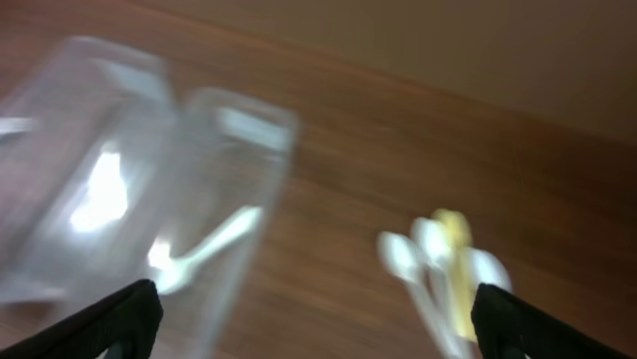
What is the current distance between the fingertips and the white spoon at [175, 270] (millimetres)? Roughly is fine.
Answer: 356
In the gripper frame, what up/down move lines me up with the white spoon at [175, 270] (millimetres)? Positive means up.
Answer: -197
